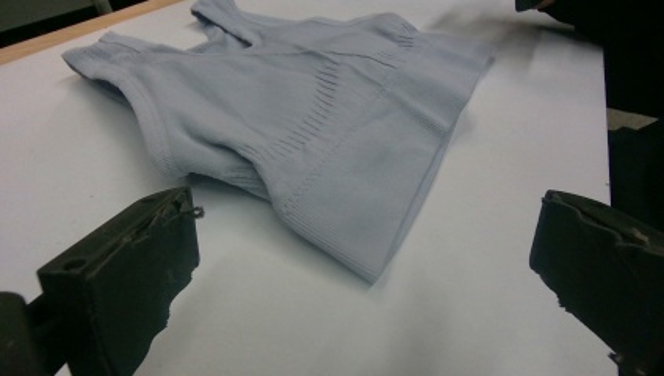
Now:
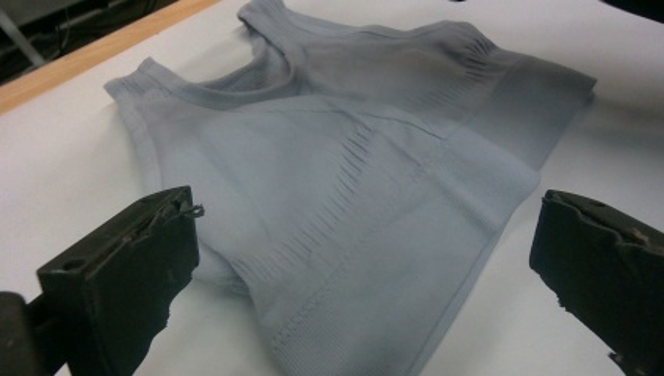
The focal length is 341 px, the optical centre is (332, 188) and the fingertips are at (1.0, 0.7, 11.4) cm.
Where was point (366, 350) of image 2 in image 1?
[364, 210]
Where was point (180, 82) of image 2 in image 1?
[150, 44]
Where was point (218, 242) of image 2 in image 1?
[221, 134]
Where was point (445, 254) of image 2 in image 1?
[411, 148]
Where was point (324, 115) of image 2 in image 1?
[295, 57]
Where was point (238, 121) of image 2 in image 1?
[219, 60]
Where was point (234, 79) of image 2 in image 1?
[201, 48]
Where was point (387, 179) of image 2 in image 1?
[357, 95]
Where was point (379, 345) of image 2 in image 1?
[374, 207]
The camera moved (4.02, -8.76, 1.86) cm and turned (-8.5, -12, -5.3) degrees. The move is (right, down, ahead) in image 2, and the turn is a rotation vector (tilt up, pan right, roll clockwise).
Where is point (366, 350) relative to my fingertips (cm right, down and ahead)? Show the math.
Same point in image 1: (364, 210)
Lens distortion: small
Corrected for the turn = (364, 210) rotated by (8.5, 12, 5.3) degrees = (439, 165)
Shift in y = 165 - 350 = -185 px
Pixels from centre = 165 - 188 = -23 px
Depth = (focal length * move down - pixels from centre * move ahead) / shift = (341 * (-8.76) - (-23) * 1.86) / (-185) = (-2987.16 - (-42.78)) / (-185) = -2944.38 / (-185) = 15.9 cm
Right of the camera = (x - centre x) * depth / focal length = (366 - 332) * 15.9 / 341 = 1.6 cm
Down from the camera = (y - centre y) * depth / focal length = (350 - 188) * 15.9 / 341 = 7.6 cm
Offset = (right, down, depth) - fingertips = (1.6, 7.6, 15.9) - (1.0, 0.7, 11.4) = (0.6, 6.9, 4.5) cm
Is that point where the fingertips would close? no
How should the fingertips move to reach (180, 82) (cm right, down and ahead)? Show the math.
Same point in image 1: (150, 44)
Lens distortion: small
Corrected for the turn = (150, 44) rotated by (8.5, 12, 5.3) degrees = (239, -18)
Shift in y = -18 - 82 = -100 px
Pixels from centre = -18 - 188 = -206 px
Depth = (focal length * move down - pixels from centre * move ahead) / shift = (341 * (-8.76) - (-206) * 1.86) / (-100) = (-2987.16 - (-383.16)) / (-100) = -2604 / (-100) = 26.0 cm
Right of the camera = (x - centre x) * depth / focal length = (180 - 332) * 26.0 / 341 = -11.6 cm
Down from the camera = (y - centre y) * depth / focal length = (82 - 188) * 26.0 / 341 = -8.1 cm
Offset = (right, down, depth) - fingertips = (-11.6, -8.1, 26.0) - (1.0, 0.7, 11.4) = (-12.6, -8.8, 14.6) cm
Is that point where the fingertips would close? no
